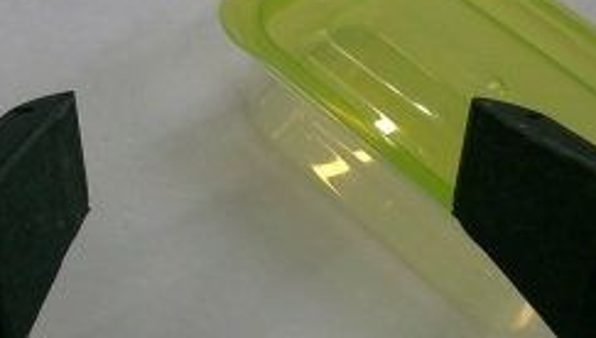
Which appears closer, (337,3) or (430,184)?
(430,184)

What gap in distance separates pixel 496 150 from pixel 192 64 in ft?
0.432

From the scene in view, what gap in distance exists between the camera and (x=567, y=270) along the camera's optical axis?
0.085 metres

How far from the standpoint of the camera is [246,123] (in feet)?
0.639

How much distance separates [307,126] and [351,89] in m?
0.026

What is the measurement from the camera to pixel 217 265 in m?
0.164

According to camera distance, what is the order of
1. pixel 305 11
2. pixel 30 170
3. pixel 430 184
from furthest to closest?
pixel 305 11 → pixel 430 184 → pixel 30 170

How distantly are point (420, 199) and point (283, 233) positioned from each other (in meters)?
0.056

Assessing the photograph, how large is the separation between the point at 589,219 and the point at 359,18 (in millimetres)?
169

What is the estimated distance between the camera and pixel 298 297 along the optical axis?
0.168m

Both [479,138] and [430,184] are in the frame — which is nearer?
[479,138]

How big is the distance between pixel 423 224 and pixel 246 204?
65mm

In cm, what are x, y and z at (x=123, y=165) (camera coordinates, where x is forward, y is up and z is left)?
(17.0, 0.1, 5.8)

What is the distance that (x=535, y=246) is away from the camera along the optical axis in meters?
0.092

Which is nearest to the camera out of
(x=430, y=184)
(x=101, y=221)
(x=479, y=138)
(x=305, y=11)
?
(x=479, y=138)

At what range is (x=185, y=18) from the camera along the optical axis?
21.1cm

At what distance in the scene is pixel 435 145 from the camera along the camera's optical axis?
0.213m

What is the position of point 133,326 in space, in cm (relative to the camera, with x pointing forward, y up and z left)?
(14.7, -4.4, 4.6)

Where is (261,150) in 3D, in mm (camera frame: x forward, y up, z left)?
(191, 7, 14)

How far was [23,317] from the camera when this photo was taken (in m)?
0.076

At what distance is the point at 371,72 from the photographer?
22.2cm

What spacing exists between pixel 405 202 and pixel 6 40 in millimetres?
157

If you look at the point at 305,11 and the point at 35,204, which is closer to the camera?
the point at 35,204
